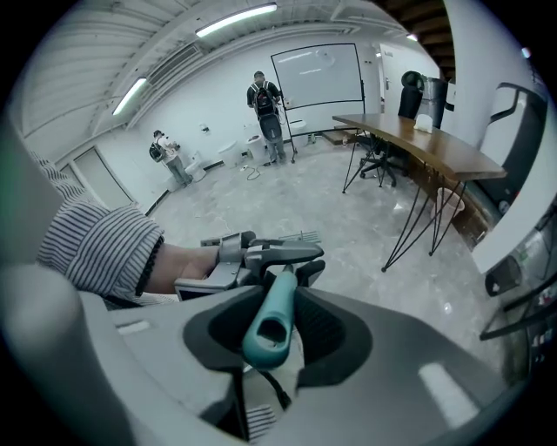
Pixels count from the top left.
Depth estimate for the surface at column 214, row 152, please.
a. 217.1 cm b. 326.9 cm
b. 326.9 cm
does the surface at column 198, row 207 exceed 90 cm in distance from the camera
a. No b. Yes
b. Yes
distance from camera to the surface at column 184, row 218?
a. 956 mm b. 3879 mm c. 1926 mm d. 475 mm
c. 1926 mm
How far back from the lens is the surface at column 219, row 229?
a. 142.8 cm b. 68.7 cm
a. 142.8 cm
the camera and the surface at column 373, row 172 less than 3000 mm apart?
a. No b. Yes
b. Yes
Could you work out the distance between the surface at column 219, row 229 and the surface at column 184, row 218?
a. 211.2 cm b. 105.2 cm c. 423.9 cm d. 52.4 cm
b. 105.2 cm
